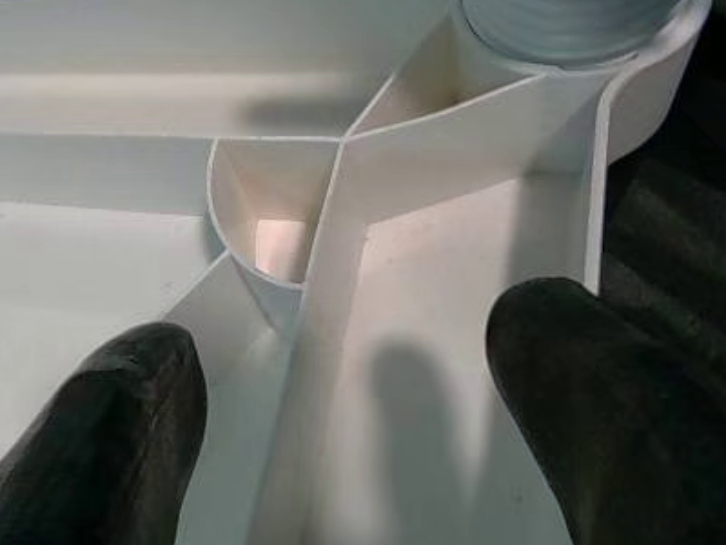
1. Tell me how far into the scene the spot at pixel (x=529, y=200) sits, measured from the camera. (in cm) Tell me briefly.
Approximately 17.2 cm.
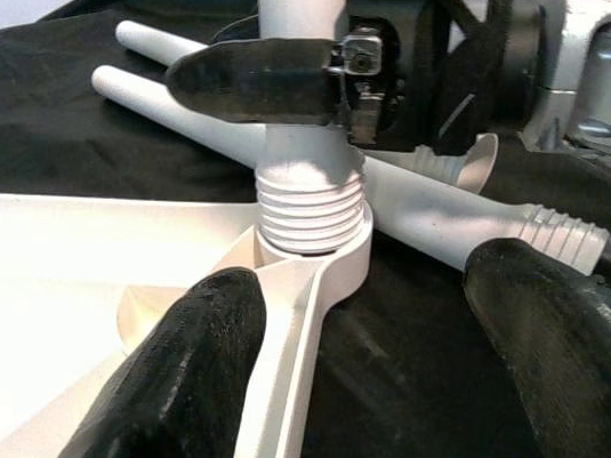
2. Tell me how far into the scene the white leg seen at (x=308, y=167) sits, measured from the camera. (in cm) Tell me briefly.
Approximately 18.4 cm.
